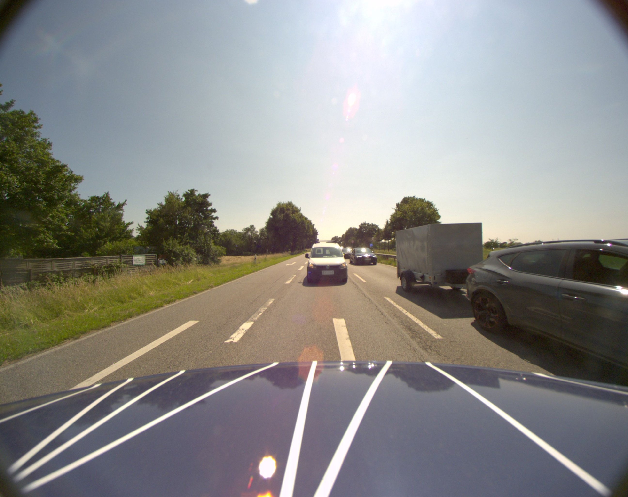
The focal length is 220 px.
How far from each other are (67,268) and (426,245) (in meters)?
18.6

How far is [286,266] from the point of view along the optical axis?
1985 cm

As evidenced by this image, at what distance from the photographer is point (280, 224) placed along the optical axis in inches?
2128

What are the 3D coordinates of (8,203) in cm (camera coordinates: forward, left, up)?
(811, 1128, 173)

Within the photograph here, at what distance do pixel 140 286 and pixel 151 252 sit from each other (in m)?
21.1

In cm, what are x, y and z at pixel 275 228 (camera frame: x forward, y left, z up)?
(5420, 973, 546)

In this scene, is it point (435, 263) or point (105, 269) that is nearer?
point (435, 263)

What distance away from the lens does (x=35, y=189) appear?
8089 mm

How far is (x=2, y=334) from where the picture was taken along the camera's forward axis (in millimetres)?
4797

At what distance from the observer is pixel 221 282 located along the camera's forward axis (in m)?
10.9

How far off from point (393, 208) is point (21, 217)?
45009 millimetres

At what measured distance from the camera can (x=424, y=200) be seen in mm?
47556

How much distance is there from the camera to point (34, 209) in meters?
9.46

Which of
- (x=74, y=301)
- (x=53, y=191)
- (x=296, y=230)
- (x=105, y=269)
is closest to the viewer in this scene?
(x=74, y=301)

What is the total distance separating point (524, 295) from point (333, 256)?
863 cm

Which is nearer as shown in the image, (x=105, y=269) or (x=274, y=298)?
(x=274, y=298)

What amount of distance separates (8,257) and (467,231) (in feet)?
63.3

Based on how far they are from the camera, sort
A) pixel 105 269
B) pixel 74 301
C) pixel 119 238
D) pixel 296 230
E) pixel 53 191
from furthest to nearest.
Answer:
pixel 296 230, pixel 119 238, pixel 105 269, pixel 53 191, pixel 74 301

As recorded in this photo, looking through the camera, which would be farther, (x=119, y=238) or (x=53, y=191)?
(x=119, y=238)

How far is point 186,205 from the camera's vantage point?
28.8 meters

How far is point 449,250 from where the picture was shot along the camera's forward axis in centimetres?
636

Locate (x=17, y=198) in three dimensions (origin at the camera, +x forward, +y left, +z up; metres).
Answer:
(7.74, 10.46, 1.82)

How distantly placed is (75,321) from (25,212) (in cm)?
667
